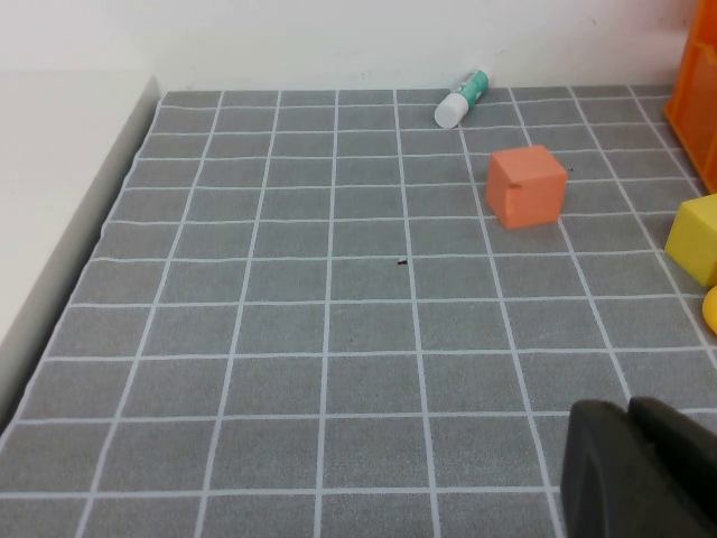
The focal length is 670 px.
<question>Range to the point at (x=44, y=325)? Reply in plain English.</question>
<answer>I'd say 384 mm.</answer>
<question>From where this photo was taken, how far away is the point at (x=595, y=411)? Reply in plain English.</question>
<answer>About 105 mm.</answer>
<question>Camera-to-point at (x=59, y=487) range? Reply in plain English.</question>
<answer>About 299 mm from the camera.</answer>
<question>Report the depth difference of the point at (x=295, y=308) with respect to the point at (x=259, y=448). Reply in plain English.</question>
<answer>70 mm, approximately.</answer>
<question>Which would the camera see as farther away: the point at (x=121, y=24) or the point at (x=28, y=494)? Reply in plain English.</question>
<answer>Looks like the point at (x=121, y=24).</answer>
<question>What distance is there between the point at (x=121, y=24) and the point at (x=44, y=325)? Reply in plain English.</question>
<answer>Just about 294 mm.</answer>
